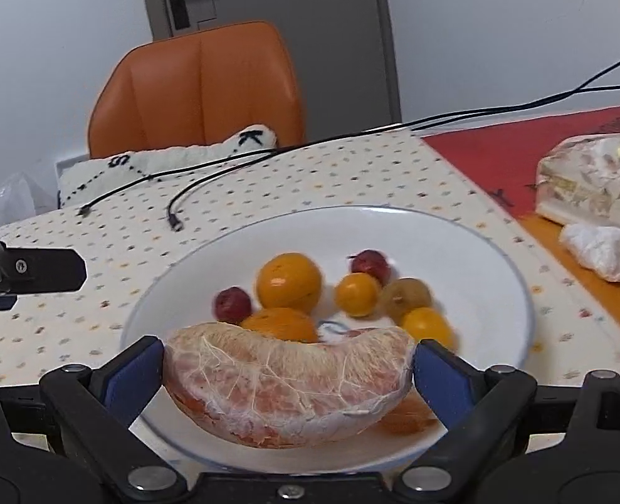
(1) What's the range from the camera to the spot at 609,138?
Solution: 28.1 cm, roughly.
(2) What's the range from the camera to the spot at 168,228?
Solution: 42.8 cm, roughly.
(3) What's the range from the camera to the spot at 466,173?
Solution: 43.7 cm, roughly.
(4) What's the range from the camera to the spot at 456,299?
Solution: 24.9 cm, roughly.
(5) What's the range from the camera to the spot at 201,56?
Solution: 89.6 cm, roughly.
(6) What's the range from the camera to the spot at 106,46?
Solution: 147.9 cm, roughly.
